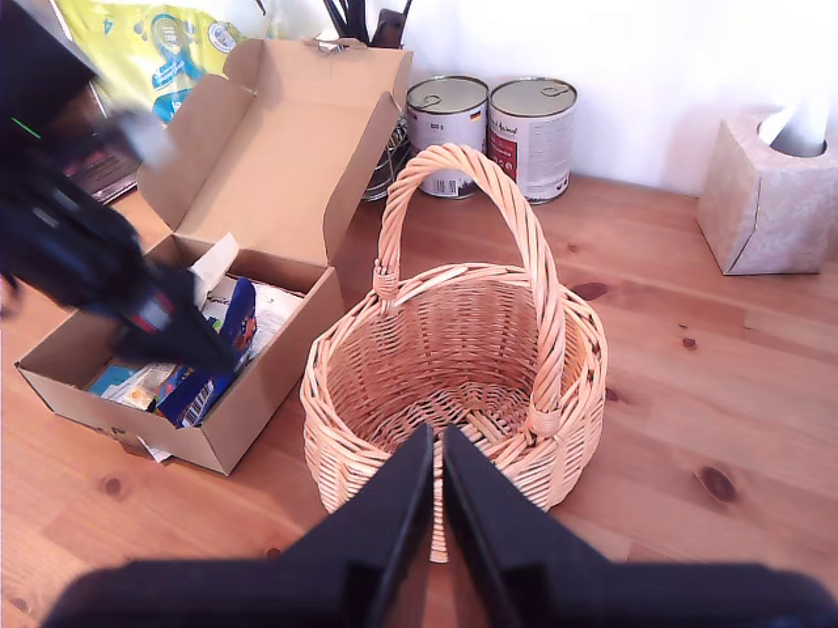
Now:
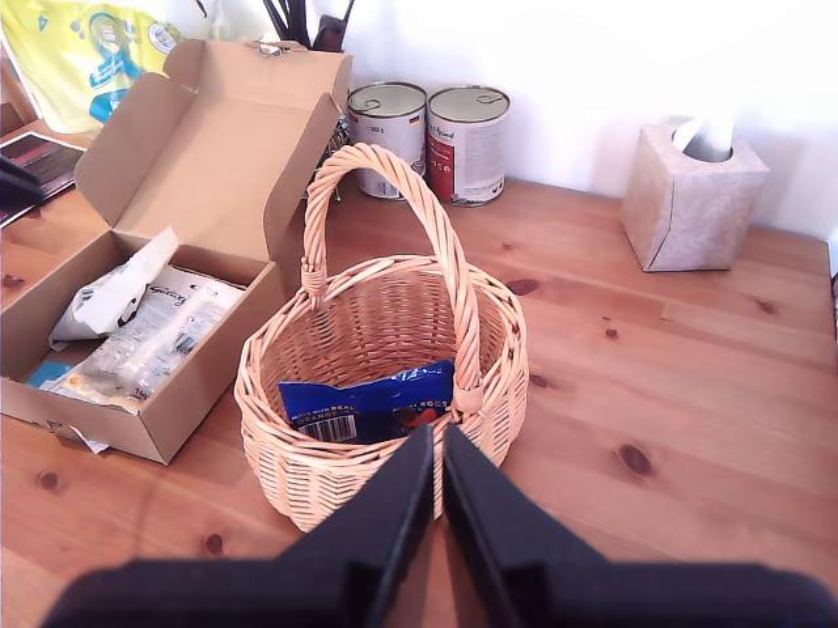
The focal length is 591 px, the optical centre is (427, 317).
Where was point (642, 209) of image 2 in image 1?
[722, 208]
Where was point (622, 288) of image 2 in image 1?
[700, 293]
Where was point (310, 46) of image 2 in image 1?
[370, 42]
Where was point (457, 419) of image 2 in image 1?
[530, 442]
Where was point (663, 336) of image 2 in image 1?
[746, 347]
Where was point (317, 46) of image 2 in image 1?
[376, 42]
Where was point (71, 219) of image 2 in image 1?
[134, 221]
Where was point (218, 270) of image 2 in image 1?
[275, 276]
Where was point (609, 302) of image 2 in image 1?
[685, 309]
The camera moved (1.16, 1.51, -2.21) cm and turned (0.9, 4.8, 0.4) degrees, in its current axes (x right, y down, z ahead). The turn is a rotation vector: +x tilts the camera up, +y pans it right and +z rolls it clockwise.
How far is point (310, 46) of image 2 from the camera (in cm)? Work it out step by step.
Match in image 1: (370, 42)
Lens distortion: small
Without the rotation = (370, 42) rotated by (-0.9, -4.8, -0.4) degrees = (318, 51)
Disparity in x = 318 − 310 = 8 px, too small to triangulate
Depth ≈ 74.6 cm
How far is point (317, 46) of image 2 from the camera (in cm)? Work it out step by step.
Match in image 1: (376, 42)
Lens distortion: small
Without the rotation = (376, 42) rotated by (-0.9, -4.8, -0.4) degrees = (324, 51)
Disparity in x = 324 − 317 = 7 px, too small to triangulate
Depth ≈ 71.6 cm
